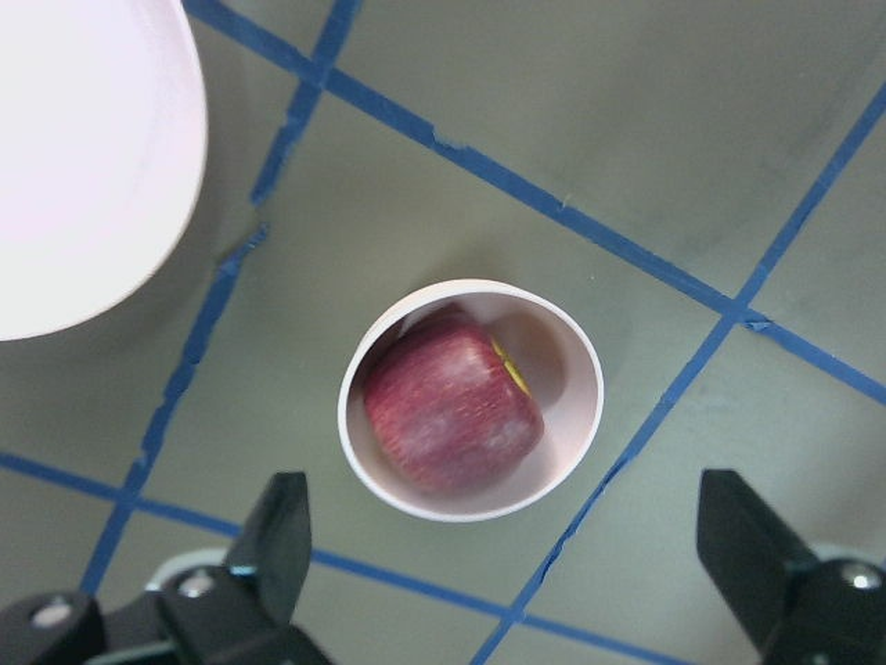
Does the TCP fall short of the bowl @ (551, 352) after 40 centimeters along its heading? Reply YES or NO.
NO
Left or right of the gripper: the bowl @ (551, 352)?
Easy: right.
